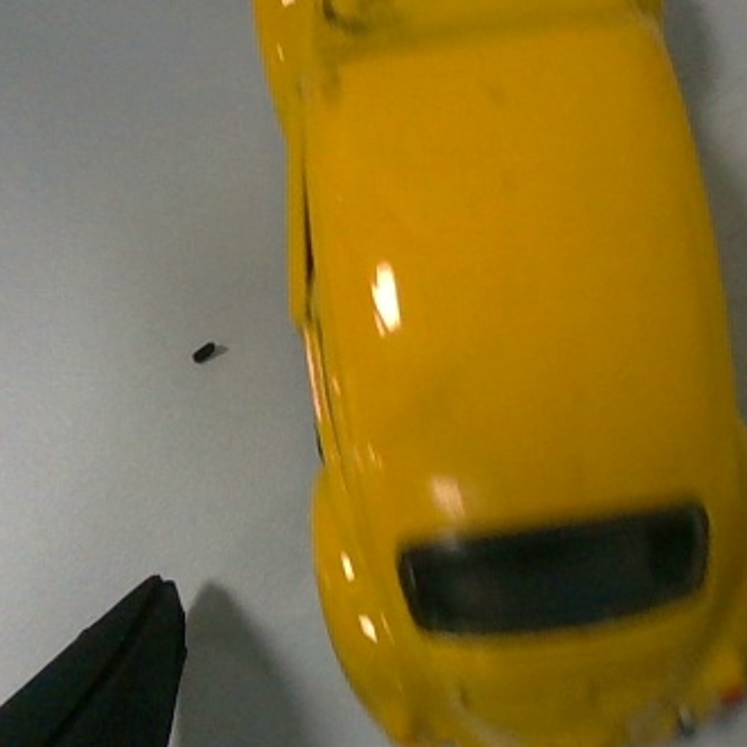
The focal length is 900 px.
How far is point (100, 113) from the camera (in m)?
0.118
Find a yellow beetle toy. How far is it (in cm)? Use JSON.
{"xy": [511, 305], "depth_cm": 7.6}
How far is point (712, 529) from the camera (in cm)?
7.9
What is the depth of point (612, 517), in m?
0.075
